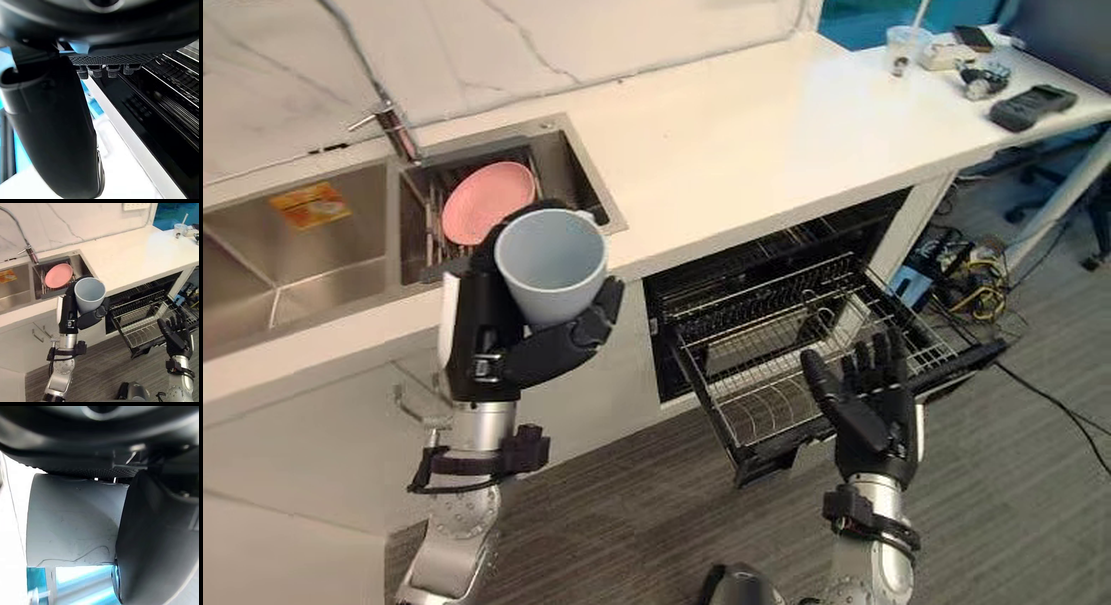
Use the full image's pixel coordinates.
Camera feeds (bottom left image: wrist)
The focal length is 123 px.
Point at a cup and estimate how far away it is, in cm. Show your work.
Pixel: (72, 526)
Opposite edges: (69, 565), (80, 479)
Size in pixels = √((80 - 69)² + (565 - 479)²) = 87 px
Actual size ≈ 5.6 cm
Depth = focal length × actual size / size in pixels = 123 × 5.6 / 87 = 7.9 cm
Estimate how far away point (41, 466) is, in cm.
6.4
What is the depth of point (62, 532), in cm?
7.6
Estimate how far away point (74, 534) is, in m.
0.077
